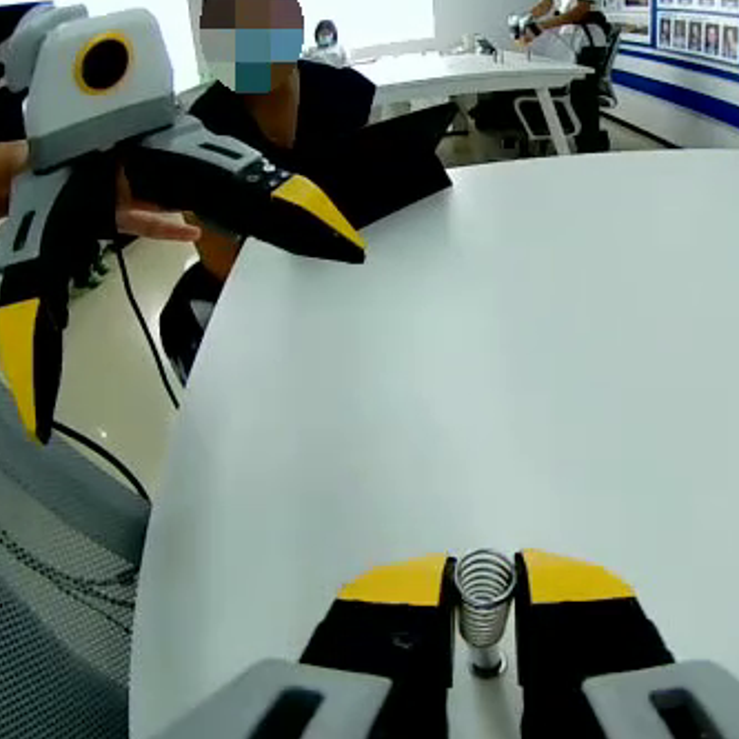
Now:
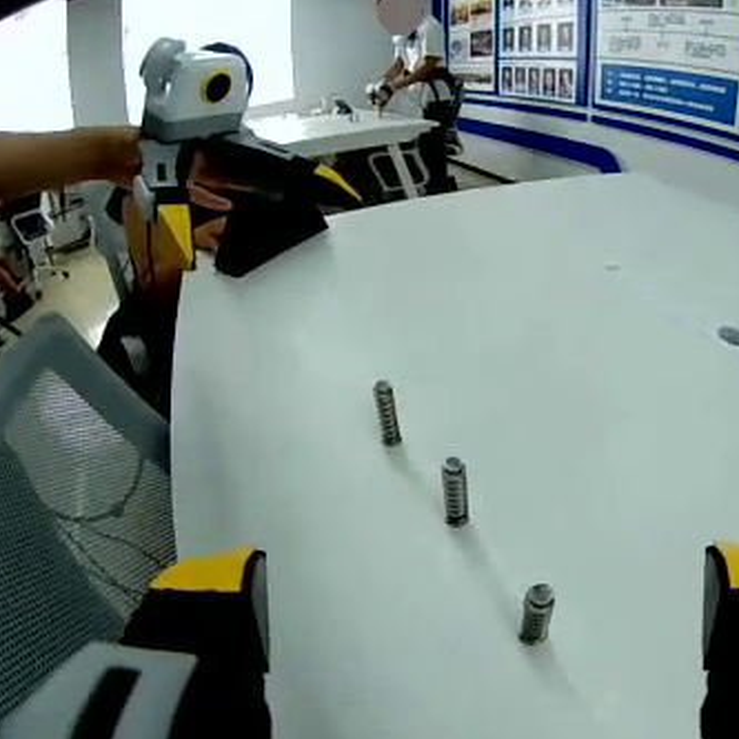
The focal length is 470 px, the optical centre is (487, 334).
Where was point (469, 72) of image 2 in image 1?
[623, 21]
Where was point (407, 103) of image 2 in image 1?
[558, 46]
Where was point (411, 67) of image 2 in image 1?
[562, 8]
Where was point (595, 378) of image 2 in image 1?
out of view
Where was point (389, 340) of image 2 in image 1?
[515, 419]
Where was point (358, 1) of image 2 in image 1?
out of view
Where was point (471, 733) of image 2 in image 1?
out of view
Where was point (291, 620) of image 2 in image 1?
out of view
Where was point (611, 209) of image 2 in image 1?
out of view
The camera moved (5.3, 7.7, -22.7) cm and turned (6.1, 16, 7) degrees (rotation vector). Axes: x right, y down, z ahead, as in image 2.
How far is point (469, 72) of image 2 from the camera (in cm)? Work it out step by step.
Same point in image 1: (623, 21)
Lens distortion: too large to triangulate
Estimated depth: about 386.0 cm
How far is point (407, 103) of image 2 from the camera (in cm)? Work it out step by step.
Same point in image 1: (558, 46)
Lens distortion: too large to triangulate
Estimated depth: about 267.2 cm
